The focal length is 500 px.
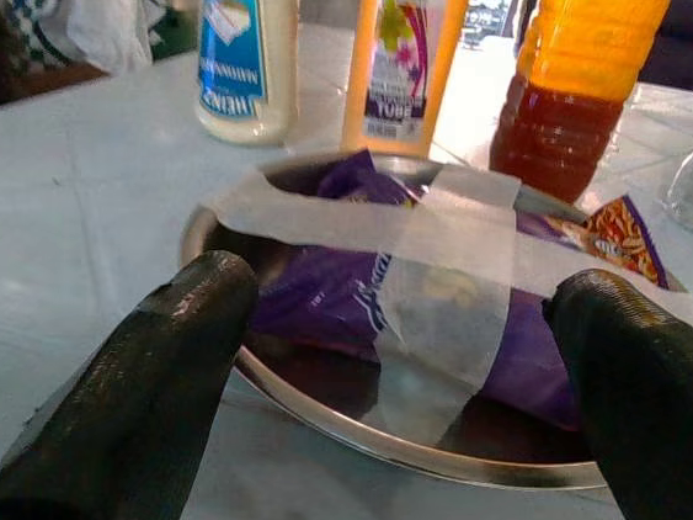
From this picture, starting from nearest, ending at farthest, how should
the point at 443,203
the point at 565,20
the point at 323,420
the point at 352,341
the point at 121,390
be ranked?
the point at 121,390
the point at 323,420
the point at 352,341
the point at 443,203
the point at 565,20

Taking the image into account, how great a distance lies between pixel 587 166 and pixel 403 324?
0.190 metres

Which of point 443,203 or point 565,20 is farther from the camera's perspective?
point 565,20

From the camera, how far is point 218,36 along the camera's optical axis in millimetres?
261

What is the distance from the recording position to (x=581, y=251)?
0.156 m

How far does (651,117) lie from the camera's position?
1.726 ft

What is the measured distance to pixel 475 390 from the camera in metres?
0.129

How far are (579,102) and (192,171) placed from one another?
0.651 ft

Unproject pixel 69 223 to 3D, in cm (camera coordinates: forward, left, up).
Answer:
(20.0, 11.0, 1.4)

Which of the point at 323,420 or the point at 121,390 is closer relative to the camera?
the point at 121,390

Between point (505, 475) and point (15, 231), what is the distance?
0.629ft

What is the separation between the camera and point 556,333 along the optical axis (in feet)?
0.323

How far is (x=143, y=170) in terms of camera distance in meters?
0.248

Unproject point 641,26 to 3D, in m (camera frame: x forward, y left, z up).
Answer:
(0.226, -0.136, 0.107)

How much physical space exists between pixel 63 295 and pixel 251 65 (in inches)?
6.17

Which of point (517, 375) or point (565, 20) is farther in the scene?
point (565, 20)

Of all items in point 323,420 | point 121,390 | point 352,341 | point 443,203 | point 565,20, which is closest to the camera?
point 121,390

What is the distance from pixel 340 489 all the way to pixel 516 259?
79 millimetres

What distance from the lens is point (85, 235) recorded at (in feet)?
0.634

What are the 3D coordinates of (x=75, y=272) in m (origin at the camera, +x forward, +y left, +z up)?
(0.174, 0.094, -0.005)

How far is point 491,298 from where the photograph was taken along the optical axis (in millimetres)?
129

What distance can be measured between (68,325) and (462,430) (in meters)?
0.120

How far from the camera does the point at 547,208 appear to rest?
202 millimetres
